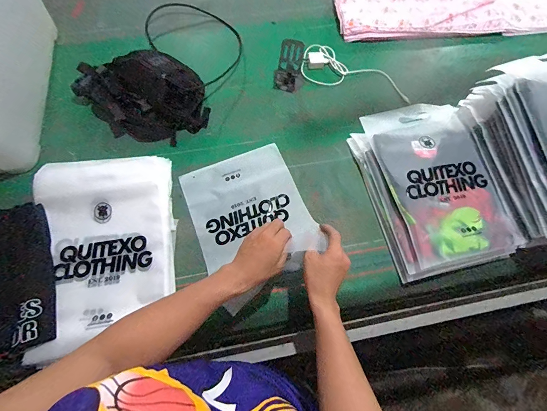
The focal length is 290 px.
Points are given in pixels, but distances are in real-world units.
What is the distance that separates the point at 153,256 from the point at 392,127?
1.982 feet

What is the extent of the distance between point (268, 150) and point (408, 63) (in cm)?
51.0

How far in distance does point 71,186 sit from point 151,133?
21.7cm

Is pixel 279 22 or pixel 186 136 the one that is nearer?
pixel 186 136

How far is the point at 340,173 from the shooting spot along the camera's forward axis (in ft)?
2.359

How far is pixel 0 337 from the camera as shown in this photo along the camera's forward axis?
1.727 feet

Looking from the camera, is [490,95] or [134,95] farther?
[134,95]

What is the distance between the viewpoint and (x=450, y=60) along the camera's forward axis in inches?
33.66

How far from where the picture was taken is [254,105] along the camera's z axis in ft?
2.590

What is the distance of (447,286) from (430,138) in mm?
328

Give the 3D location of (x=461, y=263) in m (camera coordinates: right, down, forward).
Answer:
(0.385, 0.120, 0.605)

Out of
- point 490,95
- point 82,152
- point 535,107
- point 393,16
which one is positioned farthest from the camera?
point 393,16

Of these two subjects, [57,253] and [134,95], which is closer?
[57,253]

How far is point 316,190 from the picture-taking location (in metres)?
0.697

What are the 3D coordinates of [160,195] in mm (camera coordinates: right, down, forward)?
(-242, -22, 631)

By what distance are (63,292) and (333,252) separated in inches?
20.80

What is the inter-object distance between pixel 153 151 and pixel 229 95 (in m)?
0.251

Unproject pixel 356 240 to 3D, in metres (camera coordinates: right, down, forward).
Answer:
(0.184, 0.077, 0.652)

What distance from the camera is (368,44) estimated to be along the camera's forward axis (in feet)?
2.888

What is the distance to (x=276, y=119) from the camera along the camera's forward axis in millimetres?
773

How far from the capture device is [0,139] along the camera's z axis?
2.111 ft

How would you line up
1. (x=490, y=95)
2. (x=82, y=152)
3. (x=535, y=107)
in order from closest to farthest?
(x=535, y=107) < (x=490, y=95) < (x=82, y=152)

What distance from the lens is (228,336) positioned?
0.568m
